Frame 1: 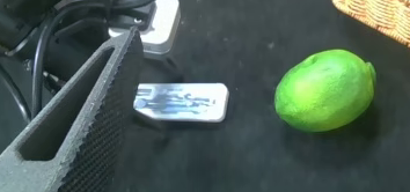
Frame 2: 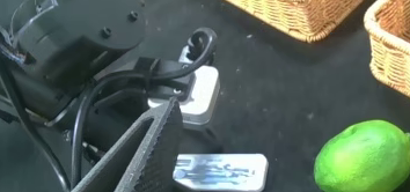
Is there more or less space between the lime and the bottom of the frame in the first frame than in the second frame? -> more
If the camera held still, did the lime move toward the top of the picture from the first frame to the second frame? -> no
